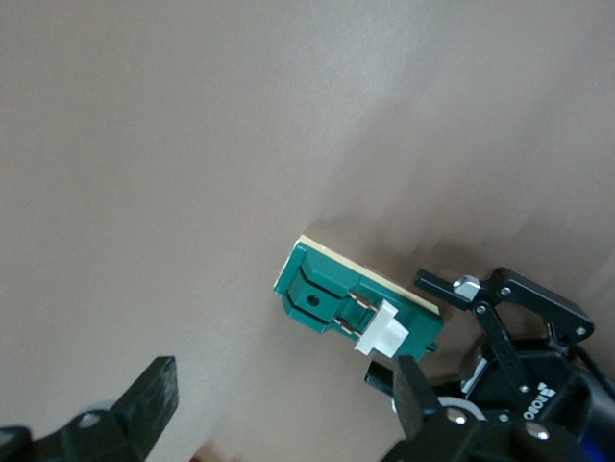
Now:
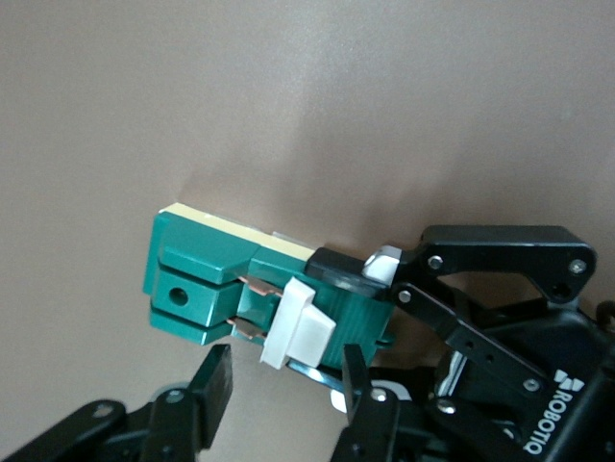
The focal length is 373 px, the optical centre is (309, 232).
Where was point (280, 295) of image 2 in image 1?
[374, 308]
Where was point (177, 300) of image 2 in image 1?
[311, 303]
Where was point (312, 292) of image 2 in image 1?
[397, 310]
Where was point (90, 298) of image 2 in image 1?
[218, 288]
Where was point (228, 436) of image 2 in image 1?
[297, 401]
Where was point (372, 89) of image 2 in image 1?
[452, 186]
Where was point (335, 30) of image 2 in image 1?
[436, 147]
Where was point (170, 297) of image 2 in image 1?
[307, 300]
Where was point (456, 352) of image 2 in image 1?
[483, 359]
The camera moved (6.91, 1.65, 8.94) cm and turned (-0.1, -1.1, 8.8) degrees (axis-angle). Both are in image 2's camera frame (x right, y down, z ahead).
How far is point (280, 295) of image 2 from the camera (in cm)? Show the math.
Match in image 1: (374, 308)
Lens distortion: small
Without the rotation = (374, 308) rotated by (0.1, 1.1, -8.8) degrees = (392, 296)
Parallax in x = 392 − 280 = 112 px
Pixels from centre = 392 − 309 = 83 px
Depth = (focal length × move right − pixels from centre × move ahead) ÷ parallax = (373 × 6.91 − 83 × 8.94) ÷ 112 = (2577.43 − 742.02) ÷ 112 = 1835.41 ÷ 112 = 16.4 cm
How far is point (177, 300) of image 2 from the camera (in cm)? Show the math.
Match in image 1: (311, 303)
Lens distortion: small
Without the rotation = (311, 303) rotated by (0.1, 1.1, -8.8) degrees = (329, 301)
Parallax in x = 329 − 177 = 152 px
Pixels from centre = 329 − 309 = 20 px
Depth = (focal length × move right − pixels from centre × move ahead) ÷ parallax = (373 × 6.91 − 20 × 8.94) ÷ 152 = (2577.43 − 178.8) ÷ 152 = 2398.63 ÷ 152 = 15.8 cm
